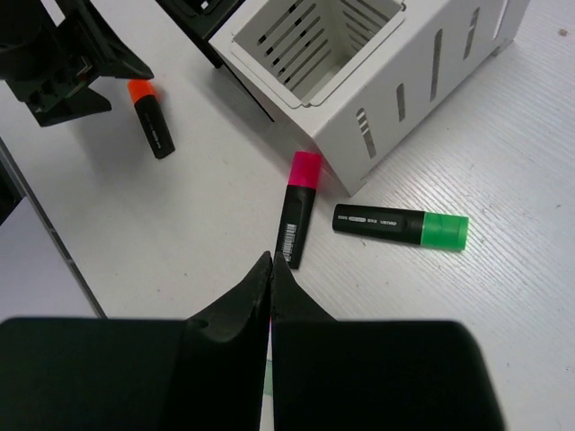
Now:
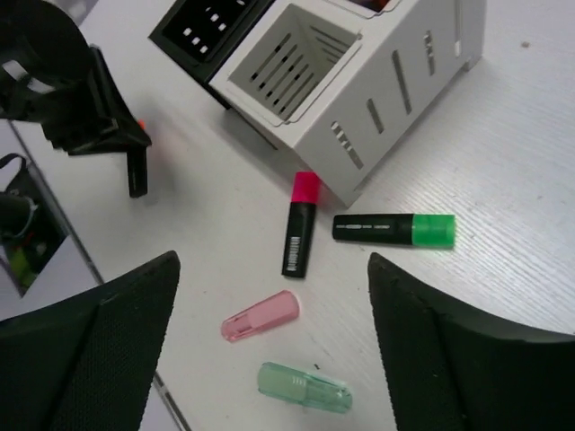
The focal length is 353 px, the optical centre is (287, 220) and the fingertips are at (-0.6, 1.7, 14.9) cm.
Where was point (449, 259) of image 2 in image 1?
[456, 262]
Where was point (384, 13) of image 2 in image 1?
out of view
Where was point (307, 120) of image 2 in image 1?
[332, 105]
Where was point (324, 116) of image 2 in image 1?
[352, 102]
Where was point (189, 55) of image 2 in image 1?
[184, 2]
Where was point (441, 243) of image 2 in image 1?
[451, 246]
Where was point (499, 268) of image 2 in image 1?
[507, 276]
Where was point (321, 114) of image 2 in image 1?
[349, 99]
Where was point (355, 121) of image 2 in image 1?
[381, 108]
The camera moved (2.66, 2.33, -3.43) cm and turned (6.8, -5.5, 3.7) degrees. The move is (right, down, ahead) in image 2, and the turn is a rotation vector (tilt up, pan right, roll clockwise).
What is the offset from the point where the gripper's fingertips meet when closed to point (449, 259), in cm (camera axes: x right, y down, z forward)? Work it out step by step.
In image 1: (456, 262)
Lens distortion: small
With the camera's turn undone = (456, 262) rotated by (-6.8, 5.5, -3.7) degrees = (508, 296)
Disparity in x = 508 - 449 = 59 px
Pixels from centre = 508 - 287 = 221 px
Depth = (focal length * move right - pixels from centre * move ahead) / disparity = (353 * 2.66 - 221 * (-3.43)) / 59 = (938.98 - (-758.03)) / 59 = 1697.01 / 59 = 28.8 cm
Right of the camera = (x - centre x) * depth / focal length = (449 - 287) * 28.8 / 353 = 13.2 cm
Down from the camera = (y - centre y) * depth / focal length = (259 - 220) * 28.8 / 353 = 3.2 cm
Offset = (right, down, depth) - fingertips = (13.2, 3.2, 28.8) - (-0.6, 1.7, 14.9) = (13.8, 1.5, 13.9) cm
Between the fingers? no
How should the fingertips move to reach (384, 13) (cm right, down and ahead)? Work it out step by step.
In image 1: out of view, so can't triangulate
Depth ~ 22.6 cm
Right of the camera ~ 6.2 cm
Down from the camera ~ -13.5 cm
Offset = (right, down, depth) - fingertips = (6.2, -13.5, 22.6) - (-0.6, 1.7, 14.9) = (6.8, -15.2, 7.7) cm
Between the fingers? no
